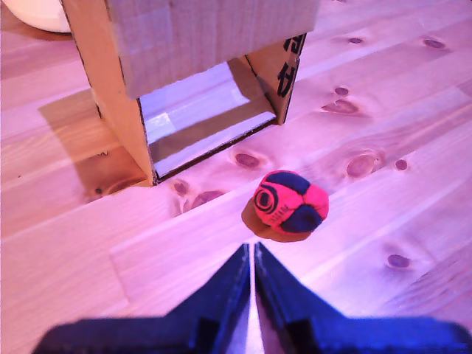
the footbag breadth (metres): 0.055
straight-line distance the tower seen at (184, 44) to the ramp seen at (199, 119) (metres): 0.115
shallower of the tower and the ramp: tower
